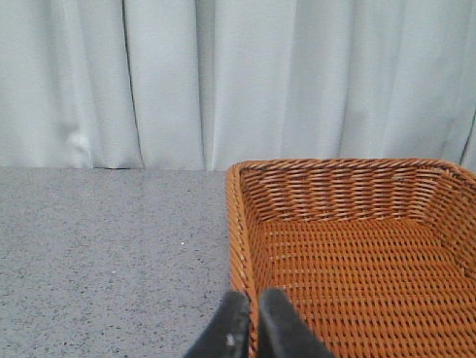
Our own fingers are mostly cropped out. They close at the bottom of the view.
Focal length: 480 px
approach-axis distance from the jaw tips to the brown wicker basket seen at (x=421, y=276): 25.9cm
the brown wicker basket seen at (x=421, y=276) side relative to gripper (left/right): right
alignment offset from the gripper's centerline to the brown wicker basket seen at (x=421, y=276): 14.5cm right, then 12.1cm down
